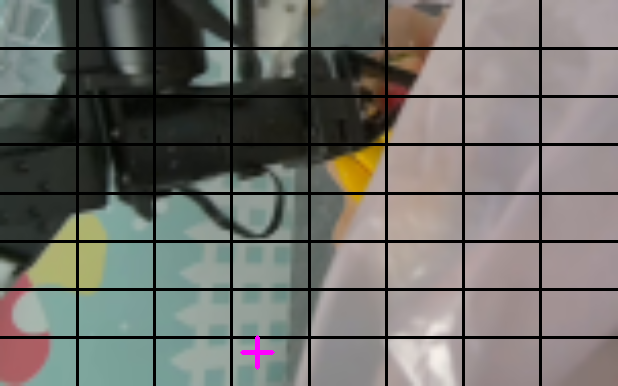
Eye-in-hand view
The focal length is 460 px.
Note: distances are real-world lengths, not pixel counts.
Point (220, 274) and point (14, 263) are 54.6 centimeters apart.
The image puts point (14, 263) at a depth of 28.8 centimeters.
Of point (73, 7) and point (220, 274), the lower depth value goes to point (73, 7).
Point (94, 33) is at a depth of 26.1 centimeters.
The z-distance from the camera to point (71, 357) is 73.9 centimeters.
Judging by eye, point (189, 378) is 79.0 centimeters from the camera.
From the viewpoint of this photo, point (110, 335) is 75.9 centimeters away.
